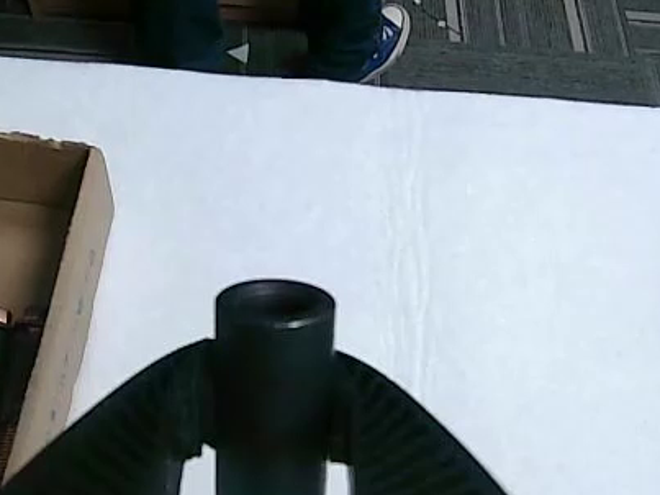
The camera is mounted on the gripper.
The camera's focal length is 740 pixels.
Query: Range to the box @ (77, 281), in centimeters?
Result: It's roughly 29.3 centimeters from the lens.
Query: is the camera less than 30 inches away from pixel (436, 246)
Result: Yes.
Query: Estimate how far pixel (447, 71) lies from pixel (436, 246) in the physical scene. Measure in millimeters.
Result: My estimate is 953 millimeters.
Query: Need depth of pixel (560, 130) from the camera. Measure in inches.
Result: Depth: 15.6 inches.
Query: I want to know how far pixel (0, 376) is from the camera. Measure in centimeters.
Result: The depth is 29.3 centimeters.
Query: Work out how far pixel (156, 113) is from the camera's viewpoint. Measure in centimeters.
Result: Maybe 37.2 centimeters.
